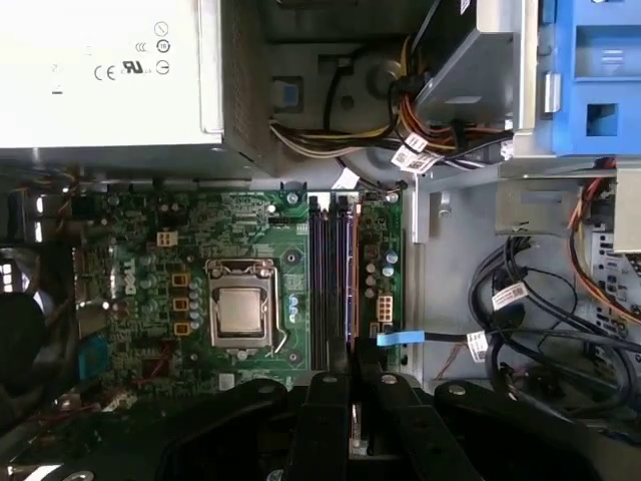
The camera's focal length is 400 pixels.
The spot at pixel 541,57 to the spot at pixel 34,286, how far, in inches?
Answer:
I get 10 in.
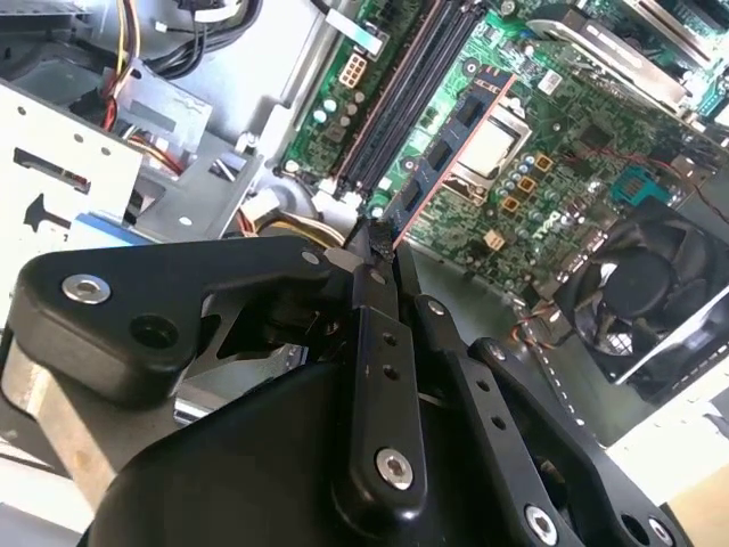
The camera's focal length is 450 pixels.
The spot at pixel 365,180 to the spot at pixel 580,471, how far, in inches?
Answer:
I get 10 in.
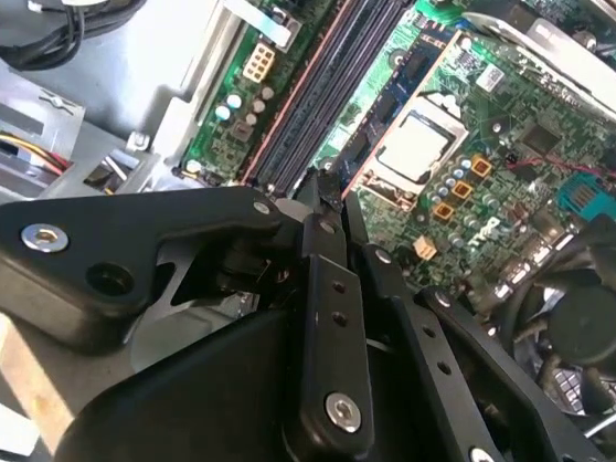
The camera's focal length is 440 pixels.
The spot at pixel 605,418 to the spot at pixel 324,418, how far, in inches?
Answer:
I get 8 in.
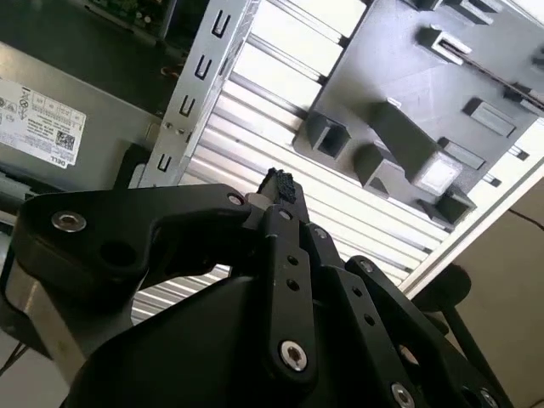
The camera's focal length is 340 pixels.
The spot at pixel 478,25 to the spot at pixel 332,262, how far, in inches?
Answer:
I get 12 in.
